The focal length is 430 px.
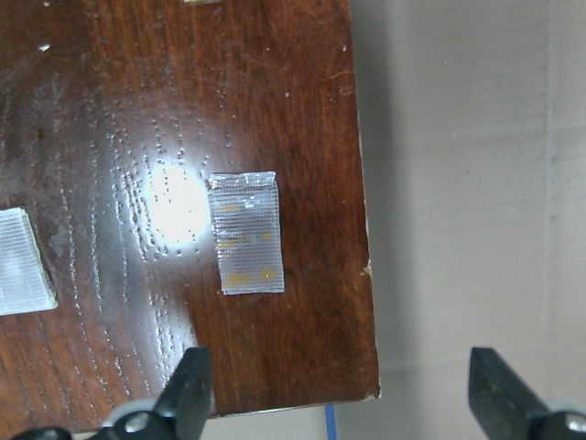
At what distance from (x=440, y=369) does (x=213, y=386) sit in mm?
317

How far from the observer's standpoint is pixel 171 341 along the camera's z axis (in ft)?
0.707

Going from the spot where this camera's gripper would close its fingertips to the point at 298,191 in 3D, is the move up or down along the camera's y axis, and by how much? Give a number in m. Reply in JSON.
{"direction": "up", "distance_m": 0.052}

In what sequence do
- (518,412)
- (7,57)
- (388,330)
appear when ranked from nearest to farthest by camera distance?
(518,412) < (7,57) < (388,330)

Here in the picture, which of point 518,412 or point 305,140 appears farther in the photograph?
point 305,140

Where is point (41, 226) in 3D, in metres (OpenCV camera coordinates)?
(-0.121, 0.004, 0.199)

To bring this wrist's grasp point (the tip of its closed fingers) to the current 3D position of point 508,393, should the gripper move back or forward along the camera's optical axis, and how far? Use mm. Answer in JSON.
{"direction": "back", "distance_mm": 46}

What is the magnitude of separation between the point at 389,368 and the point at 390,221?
164 millimetres

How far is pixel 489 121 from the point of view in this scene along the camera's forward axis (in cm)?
39.0

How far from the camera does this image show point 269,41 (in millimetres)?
184

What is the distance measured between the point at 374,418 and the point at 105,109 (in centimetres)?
42.6

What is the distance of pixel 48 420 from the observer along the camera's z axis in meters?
0.224

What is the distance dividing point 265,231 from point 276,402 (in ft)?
0.308

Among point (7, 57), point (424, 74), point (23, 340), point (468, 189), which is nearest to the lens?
point (7, 57)

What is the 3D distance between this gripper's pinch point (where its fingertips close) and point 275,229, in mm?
59

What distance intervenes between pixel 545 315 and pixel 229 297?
15.06 inches

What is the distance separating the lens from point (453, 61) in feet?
1.231

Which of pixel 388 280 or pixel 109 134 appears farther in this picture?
pixel 388 280

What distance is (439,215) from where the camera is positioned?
16.26 inches

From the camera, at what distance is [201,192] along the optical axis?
0.198 m

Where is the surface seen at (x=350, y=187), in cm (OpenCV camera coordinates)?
(2.3, -1.5, 19.8)

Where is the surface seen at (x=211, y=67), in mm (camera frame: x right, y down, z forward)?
(-39, -66, 186)

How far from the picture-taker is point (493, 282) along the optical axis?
435 mm

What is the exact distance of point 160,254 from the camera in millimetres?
205

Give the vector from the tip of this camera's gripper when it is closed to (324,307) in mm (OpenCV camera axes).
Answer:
(0, 5, 54)

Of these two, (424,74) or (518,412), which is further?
(424,74)

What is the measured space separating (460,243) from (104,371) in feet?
1.088
